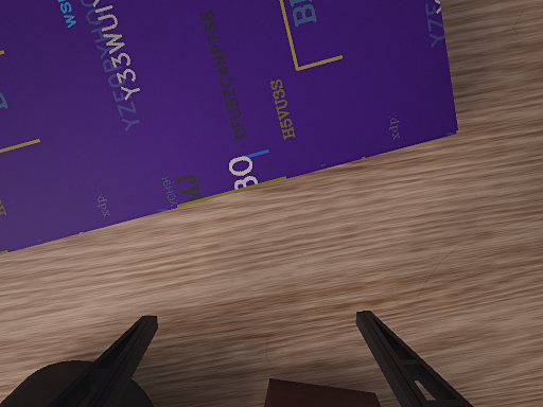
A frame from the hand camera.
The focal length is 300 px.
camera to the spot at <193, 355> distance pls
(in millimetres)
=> Approximately 143 mm.
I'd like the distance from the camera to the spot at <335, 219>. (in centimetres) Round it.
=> Depth: 13 cm.
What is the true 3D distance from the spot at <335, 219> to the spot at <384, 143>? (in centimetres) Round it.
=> Close to 5 cm.
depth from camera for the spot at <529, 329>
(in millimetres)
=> It's roughly 144 mm from the lens.
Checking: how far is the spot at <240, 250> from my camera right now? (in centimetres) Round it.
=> The camera is 13 cm from the spot at <240, 250>.
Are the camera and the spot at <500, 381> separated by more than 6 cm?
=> Yes.
